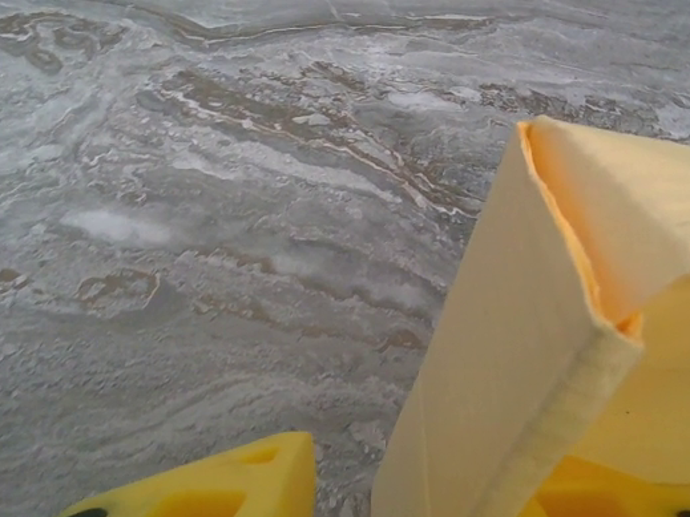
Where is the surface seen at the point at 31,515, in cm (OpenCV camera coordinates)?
(-6.9, 5.6, 11.8)

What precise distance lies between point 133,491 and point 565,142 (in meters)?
0.07

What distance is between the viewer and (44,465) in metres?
0.12

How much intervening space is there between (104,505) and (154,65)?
21.3 cm

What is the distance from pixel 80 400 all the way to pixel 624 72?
36.2 centimetres

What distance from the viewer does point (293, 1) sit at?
1.003 feet

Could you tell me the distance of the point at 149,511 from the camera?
65 millimetres

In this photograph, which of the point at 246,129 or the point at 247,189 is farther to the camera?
the point at 246,129

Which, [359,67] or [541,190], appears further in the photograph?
[359,67]

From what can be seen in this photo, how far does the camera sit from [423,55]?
0.967ft

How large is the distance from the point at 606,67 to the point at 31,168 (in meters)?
0.34

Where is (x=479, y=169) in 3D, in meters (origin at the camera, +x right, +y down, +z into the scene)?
(0.061, -0.040, 0.233)

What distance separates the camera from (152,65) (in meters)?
0.24

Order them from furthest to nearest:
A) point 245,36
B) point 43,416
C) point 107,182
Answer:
point 245,36
point 107,182
point 43,416

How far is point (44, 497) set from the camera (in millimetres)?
120

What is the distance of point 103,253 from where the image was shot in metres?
0.17

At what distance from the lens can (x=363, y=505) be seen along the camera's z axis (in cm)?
13.1
